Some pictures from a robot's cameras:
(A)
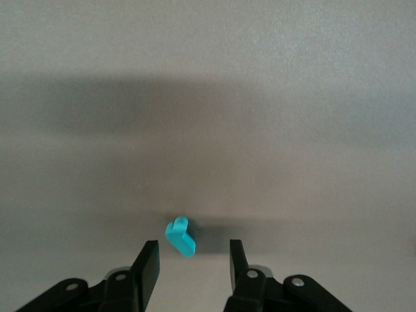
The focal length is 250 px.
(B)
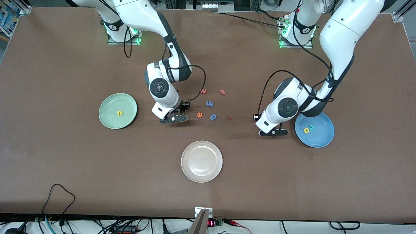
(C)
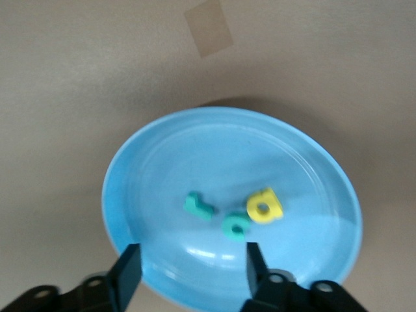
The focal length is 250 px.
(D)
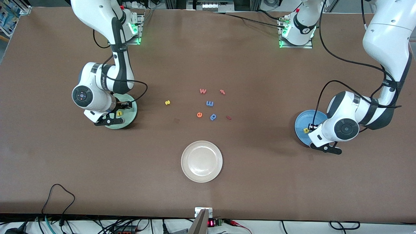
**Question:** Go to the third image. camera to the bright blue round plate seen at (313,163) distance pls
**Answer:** I'd estimate 17.2 centimeters.

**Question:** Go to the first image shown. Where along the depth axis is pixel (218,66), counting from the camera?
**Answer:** Somewhere near 13.8 centimeters.

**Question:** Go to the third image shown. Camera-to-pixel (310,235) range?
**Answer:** Maybe 20.1 centimeters.

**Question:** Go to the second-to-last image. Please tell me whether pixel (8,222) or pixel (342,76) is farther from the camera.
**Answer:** Looks like pixel (8,222).

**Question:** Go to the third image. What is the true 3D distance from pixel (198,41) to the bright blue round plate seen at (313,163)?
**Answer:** ~11.2 centimeters

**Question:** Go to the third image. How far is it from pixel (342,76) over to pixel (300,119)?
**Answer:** Around 3.6 centimeters.

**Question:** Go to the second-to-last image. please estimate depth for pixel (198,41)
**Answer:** Close to 16.4 centimeters.

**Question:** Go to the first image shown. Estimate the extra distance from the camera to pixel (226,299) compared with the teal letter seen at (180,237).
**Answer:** Something like 2.8 centimeters.

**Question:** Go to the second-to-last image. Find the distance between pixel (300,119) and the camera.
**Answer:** Somewhere near 17.3 centimeters.

